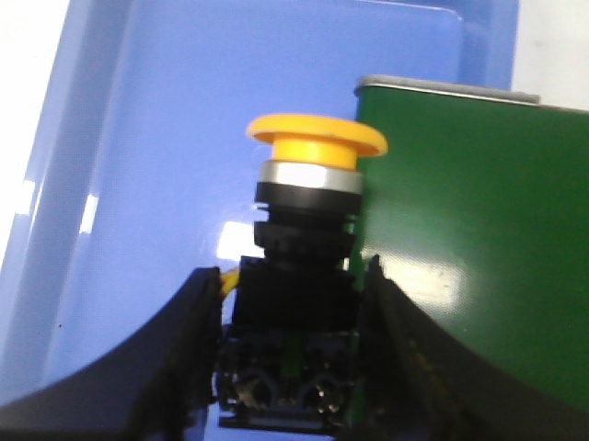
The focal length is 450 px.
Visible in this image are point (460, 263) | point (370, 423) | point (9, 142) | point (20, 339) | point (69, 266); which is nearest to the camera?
point (370, 423)

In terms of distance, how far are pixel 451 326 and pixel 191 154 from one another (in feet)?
0.606

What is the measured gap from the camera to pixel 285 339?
0.115m

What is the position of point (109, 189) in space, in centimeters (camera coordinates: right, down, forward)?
(-12.0, -0.7, 29.3)

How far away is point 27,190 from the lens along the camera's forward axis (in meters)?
0.261

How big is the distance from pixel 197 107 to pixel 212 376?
216mm

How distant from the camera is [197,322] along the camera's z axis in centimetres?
9.2

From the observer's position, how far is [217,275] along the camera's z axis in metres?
0.118

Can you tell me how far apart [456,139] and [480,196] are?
28 mm

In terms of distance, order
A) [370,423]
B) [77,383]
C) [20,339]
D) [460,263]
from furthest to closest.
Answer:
[20,339], [460,263], [370,423], [77,383]

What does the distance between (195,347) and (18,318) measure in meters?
0.218

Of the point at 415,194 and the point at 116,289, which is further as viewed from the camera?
the point at 116,289

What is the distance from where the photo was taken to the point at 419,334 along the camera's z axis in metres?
0.089

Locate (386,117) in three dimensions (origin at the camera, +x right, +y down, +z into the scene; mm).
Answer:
(43, -39, 213)

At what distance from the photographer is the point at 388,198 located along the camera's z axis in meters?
0.207

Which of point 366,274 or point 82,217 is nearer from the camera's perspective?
point 366,274

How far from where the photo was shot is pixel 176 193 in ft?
0.945

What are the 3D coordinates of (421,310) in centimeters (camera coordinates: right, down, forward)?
(2.8, 2.5, 10.1)

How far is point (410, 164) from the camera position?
208 millimetres

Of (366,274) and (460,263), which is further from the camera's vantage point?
(460,263)

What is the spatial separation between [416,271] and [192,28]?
8.60 inches

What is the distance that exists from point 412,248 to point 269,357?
4.22 inches

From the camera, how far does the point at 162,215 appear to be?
287 mm
